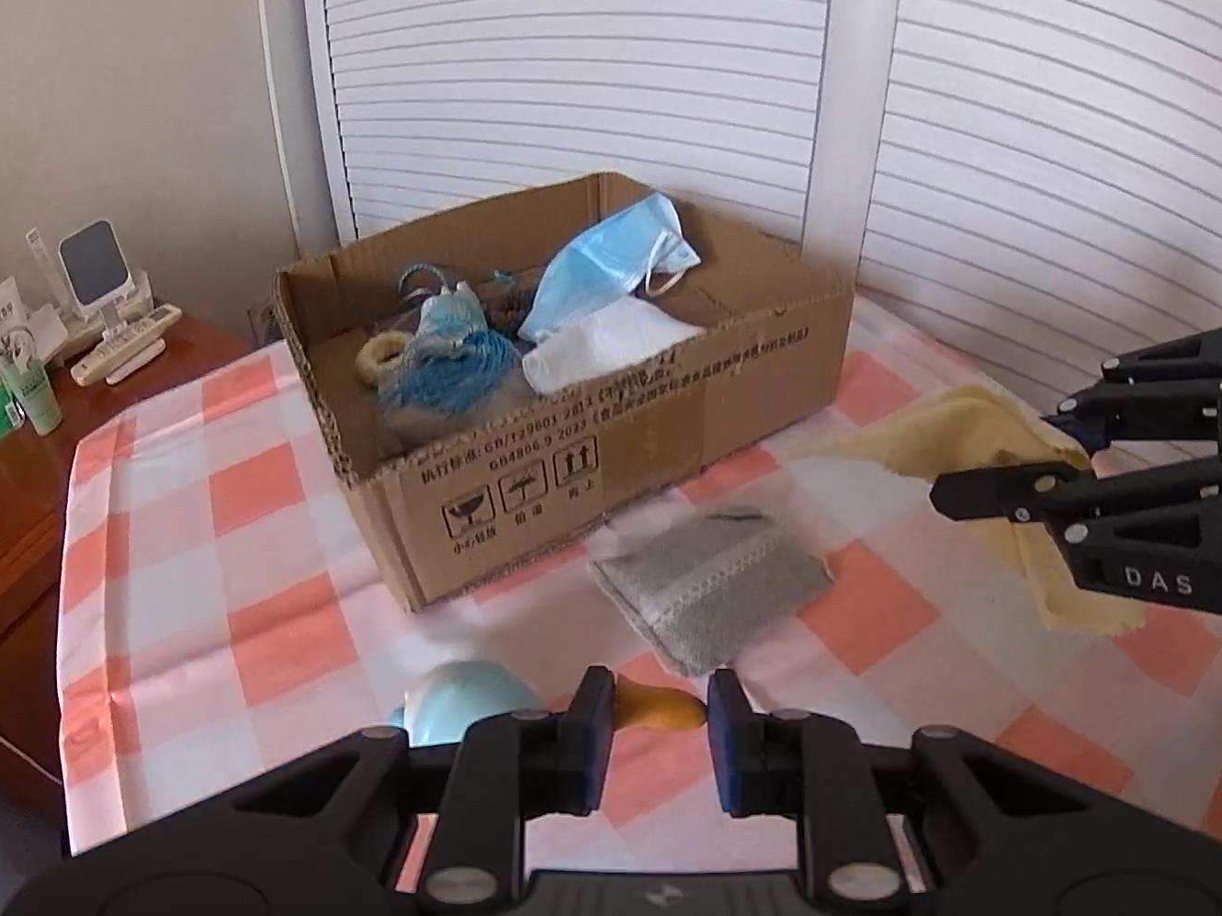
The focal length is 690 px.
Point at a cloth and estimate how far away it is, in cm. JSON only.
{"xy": [975, 446], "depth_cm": 21.7}
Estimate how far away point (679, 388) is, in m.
0.288
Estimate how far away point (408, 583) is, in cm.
26.0
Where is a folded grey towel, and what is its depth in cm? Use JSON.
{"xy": [713, 584], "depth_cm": 27.2}
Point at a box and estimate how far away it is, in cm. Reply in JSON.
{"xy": [580, 456], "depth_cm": 27.8}
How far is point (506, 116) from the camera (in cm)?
64.8
